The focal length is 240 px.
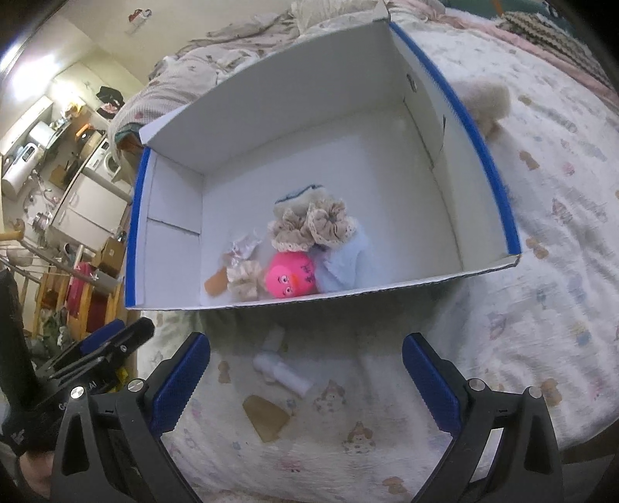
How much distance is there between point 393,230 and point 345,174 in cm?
8.3

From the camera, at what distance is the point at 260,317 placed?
25.8 cm

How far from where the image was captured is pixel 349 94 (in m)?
0.22

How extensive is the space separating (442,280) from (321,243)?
4.00 inches

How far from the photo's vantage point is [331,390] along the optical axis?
0.20 metres

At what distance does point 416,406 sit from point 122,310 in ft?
5.70

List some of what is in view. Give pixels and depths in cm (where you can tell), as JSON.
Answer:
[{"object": "white tube", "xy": [282, 373], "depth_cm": 19.9}, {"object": "bed", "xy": [541, 217]}, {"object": "pink toy", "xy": [289, 280], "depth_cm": 19.1}]

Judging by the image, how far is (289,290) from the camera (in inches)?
7.57

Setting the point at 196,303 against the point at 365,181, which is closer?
the point at 365,181

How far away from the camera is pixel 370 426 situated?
0.17 meters

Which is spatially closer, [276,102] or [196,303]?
[276,102]

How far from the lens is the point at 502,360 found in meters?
0.14

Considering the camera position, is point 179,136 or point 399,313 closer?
point 399,313

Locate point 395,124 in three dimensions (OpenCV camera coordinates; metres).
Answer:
(0.103, -0.168, 0.227)

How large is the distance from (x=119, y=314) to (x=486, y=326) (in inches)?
68.20

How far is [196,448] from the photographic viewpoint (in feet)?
0.71

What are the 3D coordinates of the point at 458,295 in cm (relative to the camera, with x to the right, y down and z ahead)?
(13.4, 2.4, 18.0)

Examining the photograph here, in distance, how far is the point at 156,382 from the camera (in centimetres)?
6.6
